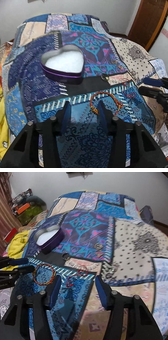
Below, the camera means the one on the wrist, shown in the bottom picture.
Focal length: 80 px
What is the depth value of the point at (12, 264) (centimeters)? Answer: Approximately 14.2 centimeters
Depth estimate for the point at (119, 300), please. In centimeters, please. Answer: Approximately 6.3 centimeters
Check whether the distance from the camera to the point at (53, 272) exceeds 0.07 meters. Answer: Yes
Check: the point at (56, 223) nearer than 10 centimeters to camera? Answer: No
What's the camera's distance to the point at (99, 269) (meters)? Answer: Approximately 0.171 meters
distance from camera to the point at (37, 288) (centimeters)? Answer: Approximately 14.7 centimeters
